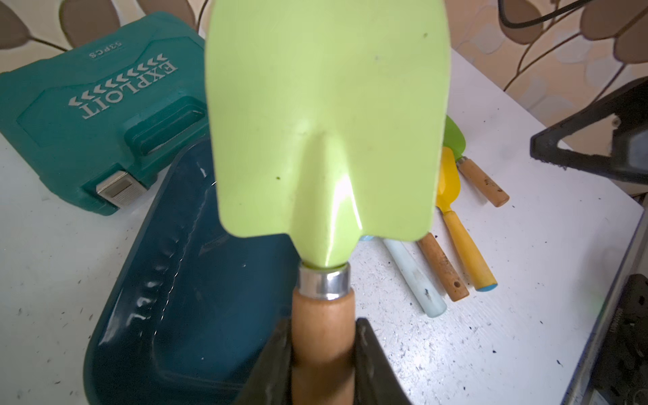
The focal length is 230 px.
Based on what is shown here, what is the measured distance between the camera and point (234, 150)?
7.7cm

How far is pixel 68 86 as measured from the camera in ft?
0.859

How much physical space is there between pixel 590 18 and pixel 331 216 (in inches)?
25.83

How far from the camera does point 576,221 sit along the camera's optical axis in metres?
0.377

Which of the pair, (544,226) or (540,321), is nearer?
(540,321)

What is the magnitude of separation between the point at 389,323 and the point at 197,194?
10.83 inches

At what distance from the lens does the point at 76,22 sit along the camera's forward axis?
0.315 meters

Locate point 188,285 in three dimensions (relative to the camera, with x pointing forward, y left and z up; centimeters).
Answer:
(25.0, 15.0, -8.6)

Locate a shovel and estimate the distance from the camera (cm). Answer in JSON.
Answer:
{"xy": [325, 105], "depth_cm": 7.2}

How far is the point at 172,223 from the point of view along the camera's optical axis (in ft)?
0.802

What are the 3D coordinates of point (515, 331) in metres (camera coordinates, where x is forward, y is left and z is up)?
(0.288, -0.245, -0.155)

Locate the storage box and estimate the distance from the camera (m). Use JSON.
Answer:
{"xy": [195, 280], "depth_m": 0.253}

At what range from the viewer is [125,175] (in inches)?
9.45

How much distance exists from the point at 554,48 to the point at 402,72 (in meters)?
0.637

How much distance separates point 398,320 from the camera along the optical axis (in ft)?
0.892

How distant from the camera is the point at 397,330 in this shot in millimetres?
267

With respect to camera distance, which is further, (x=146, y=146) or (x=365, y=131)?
(x=146, y=146)

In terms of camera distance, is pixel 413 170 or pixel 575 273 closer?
pixel 413 170

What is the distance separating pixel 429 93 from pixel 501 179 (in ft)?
1.380
